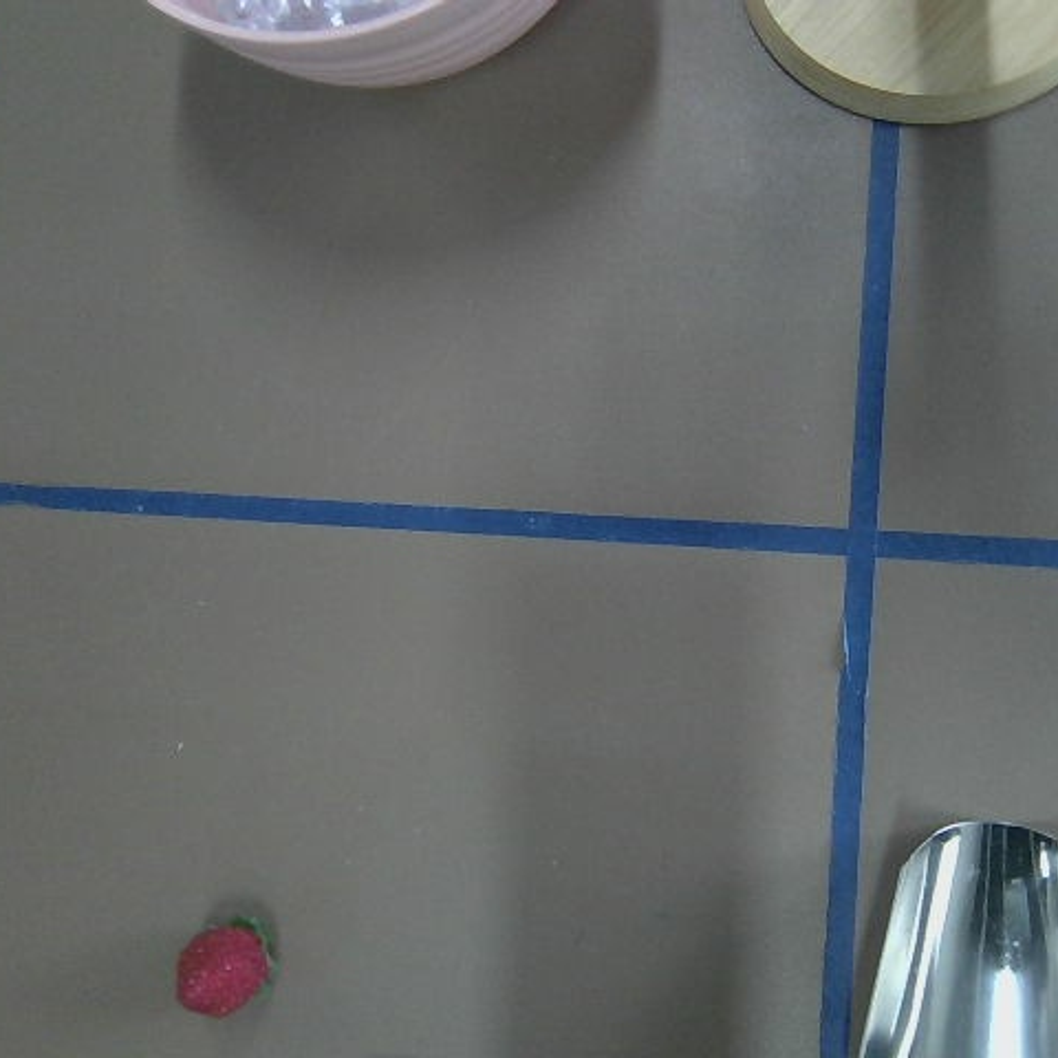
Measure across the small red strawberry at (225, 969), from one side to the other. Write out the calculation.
Actual size: about 3.0 cm
Opposite edges: (194, 938), (252, 996)
Size in pixels = sqrt((252 - 194)^2 + (996 - 938)^2) = 82 px
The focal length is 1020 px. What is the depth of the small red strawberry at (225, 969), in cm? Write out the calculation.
Distance from the camera = focal length * actual size / size in pixels = 1020 * 3.0 / 82 = 37.3 cm
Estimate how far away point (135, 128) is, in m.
0.430
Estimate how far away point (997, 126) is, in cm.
37.4
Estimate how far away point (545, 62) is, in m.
0.404
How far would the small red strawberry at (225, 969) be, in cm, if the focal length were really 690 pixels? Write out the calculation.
Distance from the camera = focal length * actual size / size in pixels = 690 * 3.0 / 82 = 25.2 cm
